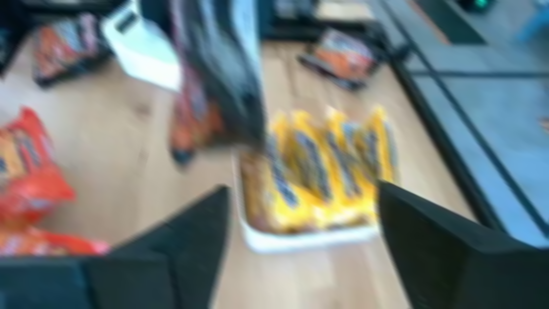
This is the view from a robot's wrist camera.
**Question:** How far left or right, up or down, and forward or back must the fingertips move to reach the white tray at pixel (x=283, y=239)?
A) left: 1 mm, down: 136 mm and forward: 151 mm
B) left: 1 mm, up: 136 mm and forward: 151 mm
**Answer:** A

